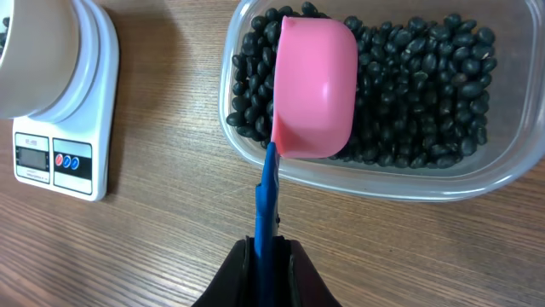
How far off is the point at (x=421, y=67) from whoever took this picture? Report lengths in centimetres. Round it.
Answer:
Approximately 17 centimetres.
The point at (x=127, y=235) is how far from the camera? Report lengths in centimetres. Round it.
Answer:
Approximately 29 centimetres.
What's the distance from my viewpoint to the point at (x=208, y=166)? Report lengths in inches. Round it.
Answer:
Approximately 10 inches.
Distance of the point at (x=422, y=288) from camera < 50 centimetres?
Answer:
Yes.
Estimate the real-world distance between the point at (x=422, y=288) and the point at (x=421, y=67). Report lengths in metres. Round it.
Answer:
Approximately 0.15 metres.
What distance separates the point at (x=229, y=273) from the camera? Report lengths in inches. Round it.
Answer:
Approximately 3 inches.
